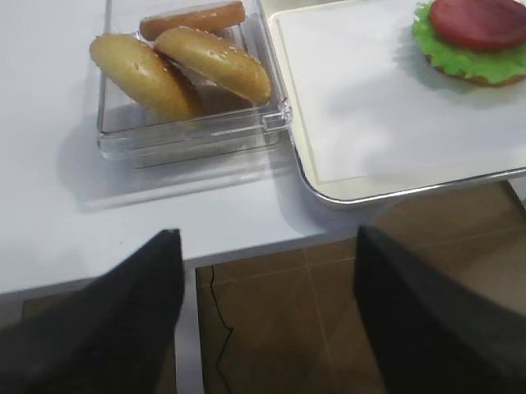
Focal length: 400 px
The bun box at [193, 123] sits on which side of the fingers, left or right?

The bun box at [193, 123] is positioned to the gripper's left.

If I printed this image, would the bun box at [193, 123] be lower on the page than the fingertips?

No.

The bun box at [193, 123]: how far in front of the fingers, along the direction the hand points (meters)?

The axial distance from the jaws to the bun box at [193, 123] is 0.18 m.

